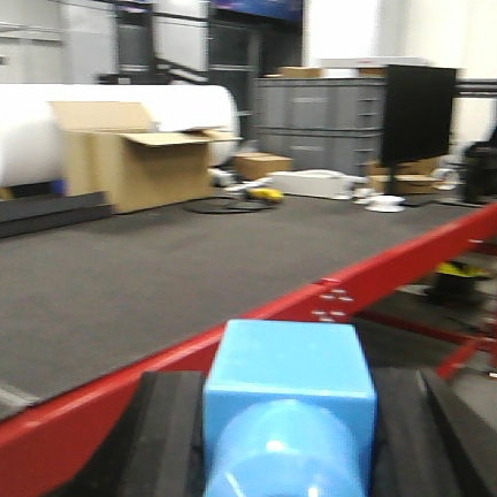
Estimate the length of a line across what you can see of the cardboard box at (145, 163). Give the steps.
True span ≈ 48.3 cm
Edge pixels: (65, 135), (208, 185)
Span in the image = √((208 − 65)² + (185 − 135)²) = 151 px
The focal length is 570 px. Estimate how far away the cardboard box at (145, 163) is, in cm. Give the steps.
Depth = focal length × true span / span in the image = 570 × 48.3 / 151 = 182.3 cm
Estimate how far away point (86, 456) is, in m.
0.744
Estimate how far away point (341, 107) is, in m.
2.279
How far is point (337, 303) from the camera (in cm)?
117.9
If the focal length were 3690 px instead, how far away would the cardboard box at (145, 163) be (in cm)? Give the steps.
Depth = focal length × true span / span in the image = 3690 × 48.3 / 151 = 1180.3 cm
